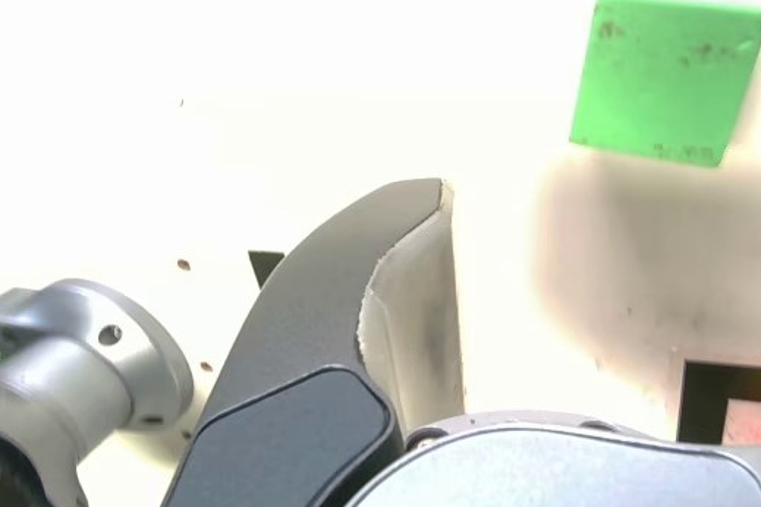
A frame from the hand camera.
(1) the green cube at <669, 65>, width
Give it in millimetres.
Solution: Roughly 39 mm.
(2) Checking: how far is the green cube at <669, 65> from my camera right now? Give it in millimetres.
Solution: The depth is 143 mm.
